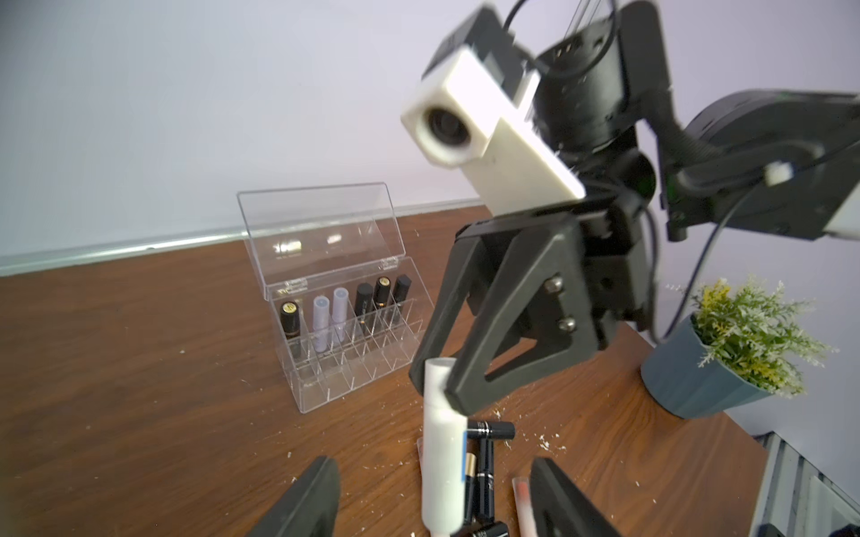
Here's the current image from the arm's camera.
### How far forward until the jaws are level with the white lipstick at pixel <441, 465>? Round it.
2 cm

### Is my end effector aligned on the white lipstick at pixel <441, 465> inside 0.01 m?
no

